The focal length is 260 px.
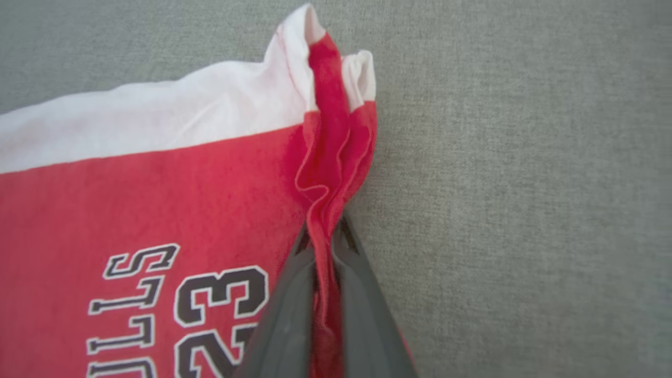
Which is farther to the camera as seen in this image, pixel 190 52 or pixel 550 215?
pixel 190 52

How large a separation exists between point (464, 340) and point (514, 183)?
2.32 inches

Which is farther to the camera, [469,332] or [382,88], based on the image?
[382,88]

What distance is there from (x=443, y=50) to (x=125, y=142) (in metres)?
0.147

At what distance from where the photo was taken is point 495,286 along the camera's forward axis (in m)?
0.087

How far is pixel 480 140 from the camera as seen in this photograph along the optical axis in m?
0.097

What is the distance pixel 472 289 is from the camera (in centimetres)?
8.8

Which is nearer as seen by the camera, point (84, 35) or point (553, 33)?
point (553, 33)

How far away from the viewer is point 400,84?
0.348ft

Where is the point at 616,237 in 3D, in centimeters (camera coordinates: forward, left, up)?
(8.4, -9.8, -1.1)

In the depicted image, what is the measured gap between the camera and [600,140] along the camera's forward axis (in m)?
0.091

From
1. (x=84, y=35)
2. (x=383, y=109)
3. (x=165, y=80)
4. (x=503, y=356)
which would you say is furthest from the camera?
(x=84, y=35)

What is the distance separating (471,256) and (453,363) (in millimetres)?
37

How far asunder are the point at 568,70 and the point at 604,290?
0.085 meters

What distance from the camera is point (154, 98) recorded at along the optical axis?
0.115 metres

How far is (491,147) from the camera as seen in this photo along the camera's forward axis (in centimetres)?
9.6

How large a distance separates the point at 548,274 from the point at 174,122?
0.532ft

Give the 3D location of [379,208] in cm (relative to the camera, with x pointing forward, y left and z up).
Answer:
(9.7, -1.7, 0.0)

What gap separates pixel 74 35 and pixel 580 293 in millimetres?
289

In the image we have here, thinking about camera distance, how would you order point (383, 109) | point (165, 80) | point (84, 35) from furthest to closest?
point (84, 35) > point (165, 80) > point (383, 109)

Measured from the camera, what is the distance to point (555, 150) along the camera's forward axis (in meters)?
0.092

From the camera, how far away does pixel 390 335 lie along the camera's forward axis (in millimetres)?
58

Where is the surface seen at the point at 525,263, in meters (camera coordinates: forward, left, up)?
(0.087, -0.066, -0.019)
